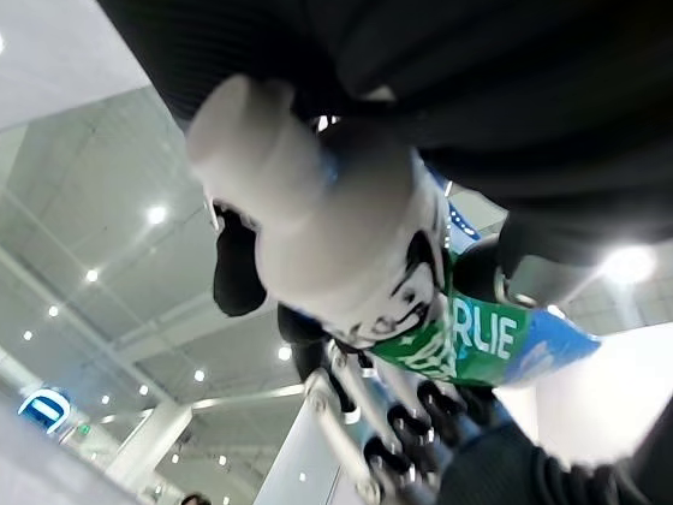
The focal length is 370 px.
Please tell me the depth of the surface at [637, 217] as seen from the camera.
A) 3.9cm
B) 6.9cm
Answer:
B
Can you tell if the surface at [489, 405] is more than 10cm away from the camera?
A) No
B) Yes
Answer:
B
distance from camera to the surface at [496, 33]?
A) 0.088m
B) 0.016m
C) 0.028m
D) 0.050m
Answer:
D
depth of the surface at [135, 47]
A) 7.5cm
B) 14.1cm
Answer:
A
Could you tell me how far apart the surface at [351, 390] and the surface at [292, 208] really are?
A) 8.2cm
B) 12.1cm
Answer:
B
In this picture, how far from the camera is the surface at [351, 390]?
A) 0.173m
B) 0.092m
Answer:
A
